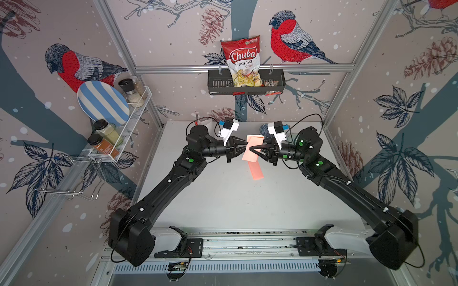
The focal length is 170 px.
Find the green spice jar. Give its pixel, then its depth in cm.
(108, 131), 65.6 cm
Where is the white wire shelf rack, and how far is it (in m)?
(121, 141), 0.723 m
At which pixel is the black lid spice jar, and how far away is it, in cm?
(134, 100), 84.2 cm
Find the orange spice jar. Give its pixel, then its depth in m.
(105, 147), 0.634 m
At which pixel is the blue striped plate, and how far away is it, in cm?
(111, 106), 75.3 cm
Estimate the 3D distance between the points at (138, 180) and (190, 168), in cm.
65.5
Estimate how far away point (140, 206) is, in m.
0.43
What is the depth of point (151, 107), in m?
1.13
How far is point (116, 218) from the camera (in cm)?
40.6
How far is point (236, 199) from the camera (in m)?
0.89
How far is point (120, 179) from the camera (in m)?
0.87
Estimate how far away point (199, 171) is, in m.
0.56
